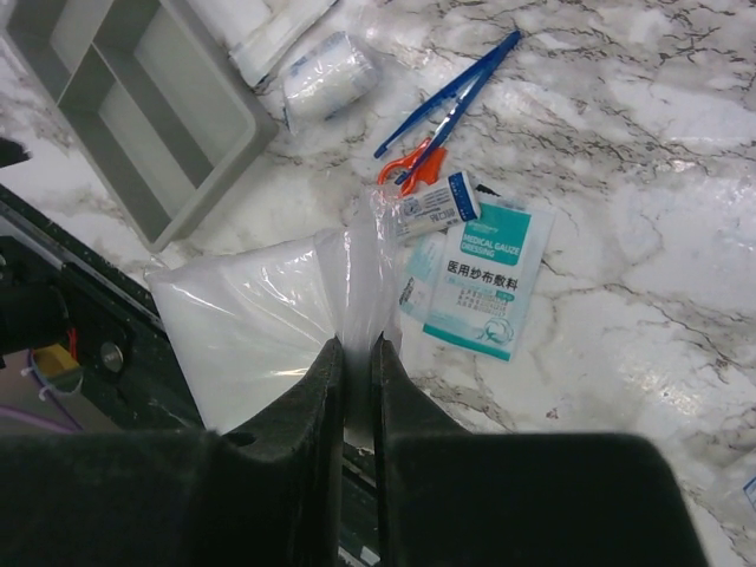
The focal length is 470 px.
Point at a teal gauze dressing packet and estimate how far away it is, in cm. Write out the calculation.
Location: (491, 253)
Endpoints: (465, 347), (508, 200)
Size in pixels = √((508 − 465)² + (347 − 200)²) = 153 px
Real size ≈ 9.6 cm
Distance = focal length × real size / size in pixels = 470 × 9.6 / 153 = 29.5 cm
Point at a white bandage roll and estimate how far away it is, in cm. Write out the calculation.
Location: (337, 71)
Endpoints: (286, 111), (364, 52)
Size in pixels = √((364 − 286)² + (111 − 52)²) = 98 px
Real size ≈ 6.2 cm
Distance = focal length × real size / size in pixels = 470 × 6.2 / 98 = 29.7 cm
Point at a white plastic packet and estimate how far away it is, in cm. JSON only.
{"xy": [251, 318], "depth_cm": 15.9}
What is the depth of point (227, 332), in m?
0.16
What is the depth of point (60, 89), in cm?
37.9
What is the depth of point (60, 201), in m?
0.44
